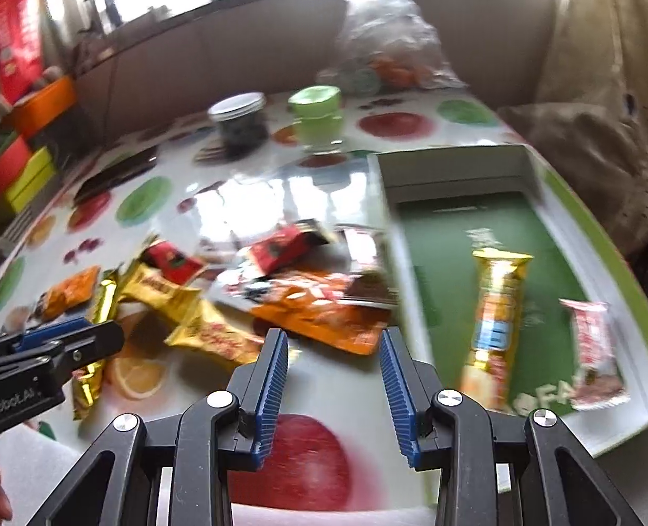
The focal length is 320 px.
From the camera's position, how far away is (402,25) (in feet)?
1.180

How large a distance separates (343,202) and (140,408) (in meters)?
0.227

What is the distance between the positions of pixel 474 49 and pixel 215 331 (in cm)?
67.5

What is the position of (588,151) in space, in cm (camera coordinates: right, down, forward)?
(46.5, -19.2, 39.9)

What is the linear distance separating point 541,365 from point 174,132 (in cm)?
61.4

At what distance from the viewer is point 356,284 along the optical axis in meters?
0.189

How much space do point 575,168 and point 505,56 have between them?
0.919 feet

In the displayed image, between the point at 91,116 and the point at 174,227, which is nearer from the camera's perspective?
the point at 174,227

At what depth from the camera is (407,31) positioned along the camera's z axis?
36.5 centimetres

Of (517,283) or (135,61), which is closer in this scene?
(517,283)

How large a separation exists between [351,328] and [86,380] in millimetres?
181

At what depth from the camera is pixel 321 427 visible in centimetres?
15.2

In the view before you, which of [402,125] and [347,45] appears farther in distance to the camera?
[347,45]

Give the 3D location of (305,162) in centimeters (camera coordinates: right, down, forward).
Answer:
(-2.0, -10.9, 33.8)

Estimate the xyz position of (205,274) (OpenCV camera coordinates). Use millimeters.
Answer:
(-93, 9, 242)

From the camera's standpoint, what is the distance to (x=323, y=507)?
0.401 ft

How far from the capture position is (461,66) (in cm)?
52.4

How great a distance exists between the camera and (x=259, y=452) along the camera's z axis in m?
0.069

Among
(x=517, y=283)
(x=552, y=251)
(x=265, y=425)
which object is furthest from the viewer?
(x=552, y=251)

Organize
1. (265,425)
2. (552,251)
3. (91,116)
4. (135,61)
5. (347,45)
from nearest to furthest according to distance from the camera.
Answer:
(265,425) → (552,251) → (347,45) → (135,61) → (91,116)

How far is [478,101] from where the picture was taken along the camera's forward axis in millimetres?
407

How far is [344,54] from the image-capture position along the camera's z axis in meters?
0.434
